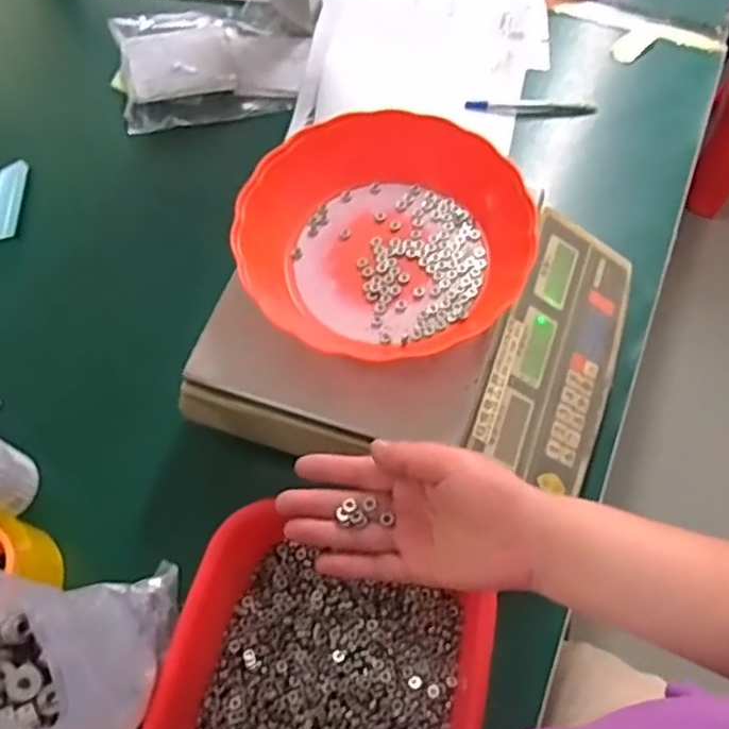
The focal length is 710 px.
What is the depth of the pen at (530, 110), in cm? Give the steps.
Edges: (465, 109), (597, 110)
True span parallel to the image plane ≈ 14.0 cm
Apparent span = sqrt((597 - 465)^2 + (110 - 109)^2) = 132 px
Distance = focal length * true span / apparent span = 710 * 14.0 / 132 = 75.3 cm
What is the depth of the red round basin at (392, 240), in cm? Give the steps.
Edges: (230, 235), (538, 235)
True span parallel to the image plane ≈ 22.8 cm
Apparent span = 538 - 230 = 308 px
Distance = focal length * true span / apparent span = 710 * 22.8 / 308 = 52.6 cm
